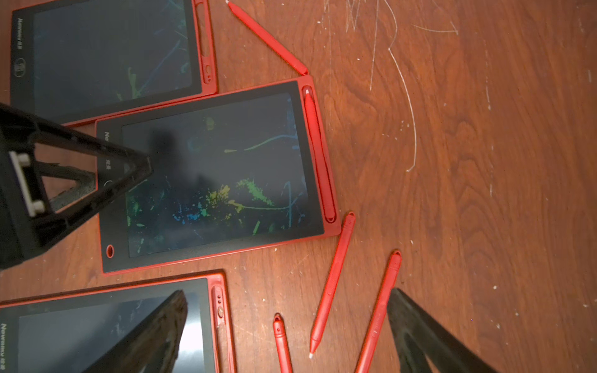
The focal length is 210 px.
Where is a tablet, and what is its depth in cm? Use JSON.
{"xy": [229, 196], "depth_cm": 19.3}
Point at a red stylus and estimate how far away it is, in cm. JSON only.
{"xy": [367, 350], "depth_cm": 17.0}
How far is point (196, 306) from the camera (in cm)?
18.1
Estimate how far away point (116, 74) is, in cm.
21.4
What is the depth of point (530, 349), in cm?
16.7
